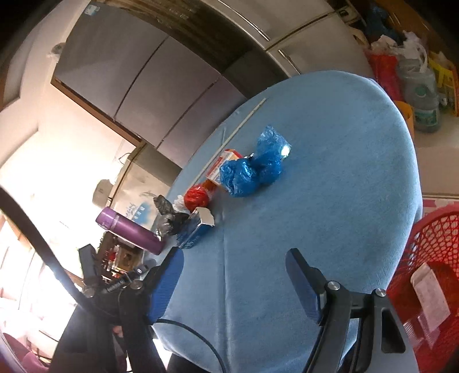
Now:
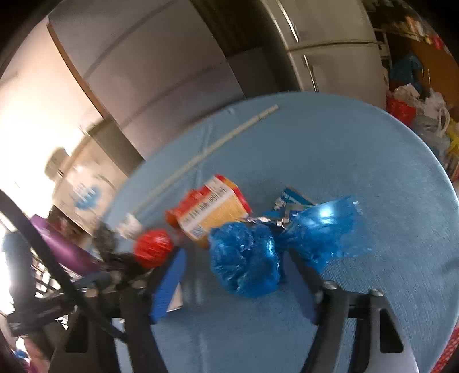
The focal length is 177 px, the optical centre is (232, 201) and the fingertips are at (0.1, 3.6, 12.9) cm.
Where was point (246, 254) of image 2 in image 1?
[233, 168]
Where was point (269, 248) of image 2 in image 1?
[244, 164]
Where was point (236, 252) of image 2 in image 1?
[227, 167]
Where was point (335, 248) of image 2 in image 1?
[278, 156]
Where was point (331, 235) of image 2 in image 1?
[277, 149]
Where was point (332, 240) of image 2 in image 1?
[278, 151]
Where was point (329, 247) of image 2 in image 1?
[277, 155]
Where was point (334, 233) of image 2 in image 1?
[278, 147]
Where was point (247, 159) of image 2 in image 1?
[247, 138]
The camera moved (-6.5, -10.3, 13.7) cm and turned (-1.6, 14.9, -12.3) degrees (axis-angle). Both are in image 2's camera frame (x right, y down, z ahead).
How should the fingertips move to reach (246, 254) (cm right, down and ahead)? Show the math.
Same point in image 1: (233, 168)
Lens distortion: small
Corrected for the turn = (233, 168) rotated by (1.6, -14.9, 12.3) degrees = (194, 158)
Parallax in y = 158 − 254 = -96 px
Pixels from centre = 158 − 201 = -43 px
Depth = (focal length × move down − pixels from centre × move ahead) ÷ parallax = (177 × (-10.3) − (-43) × 13.7) ÷ (-96) = (-1823.1 − (-589.1)) ÷ (-96) = -1234 ÷ (-96) = 12.9 cm
Right of the camera ≈ 1.1 cm
Down from the camera ≈ 4.0 cm
Offset = (right, down, depth) − fingertips = (1.1, 4.0, 12.9) − (0.1, 3.6, 12.9) = (1.0, 0.4, 0.0) cm
Would the fingertips close on that exact spot? yes
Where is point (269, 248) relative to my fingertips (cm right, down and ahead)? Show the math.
Same point in image 1: (244, 164)
Lens distortion: small
Corrected for the turn = (244, 164) rotated by (1.6, -14.9, 12.3) degrees = (206, 157)
Parallax in y = 157 − 248 = -91 px
Pixels from centre = 157 − 201 = -44 px
Depth = (focal length × move down − pixels from centre × move ahead) ÷ parallax = (177 × (-10.3) − (-44) × 13.7) ÷ (-91) = (-1823.1 − (-602.8)) ÷ (-91) = -1220.3 ÷ (-91) = 13.4 cm
Right of the camera ≈ 2.9 cm
Down from the camera ≈ 3.7 cm
Offset = (right, down, depth) − fingertips = (2.9, 3.7, 13.4) − (0.1, 3.6, 12.9) = (2.8, 0.1, 0.5) cm
Would the fingertips close on that exact spot? maybe
